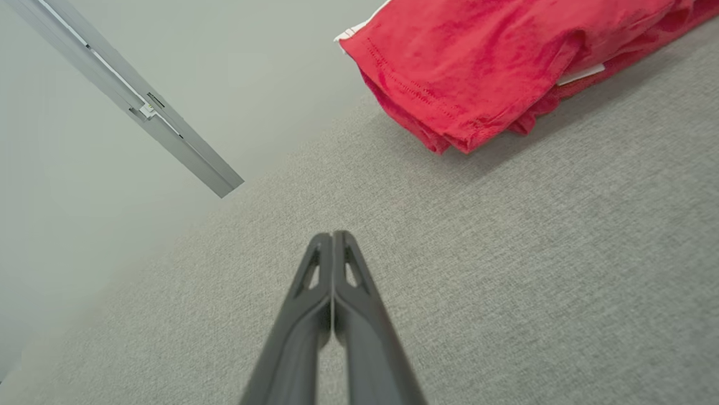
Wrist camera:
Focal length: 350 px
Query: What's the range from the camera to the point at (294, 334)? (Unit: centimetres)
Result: 6.9 centimetres
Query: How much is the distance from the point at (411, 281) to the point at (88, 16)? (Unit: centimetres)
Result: 70.2 centimetres
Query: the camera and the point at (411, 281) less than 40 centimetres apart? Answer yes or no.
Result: yes
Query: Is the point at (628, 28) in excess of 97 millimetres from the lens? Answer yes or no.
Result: yes
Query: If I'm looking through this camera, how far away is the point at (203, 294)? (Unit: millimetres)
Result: 303 millimetres
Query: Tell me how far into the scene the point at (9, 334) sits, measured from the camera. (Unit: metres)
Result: 0.867 metres
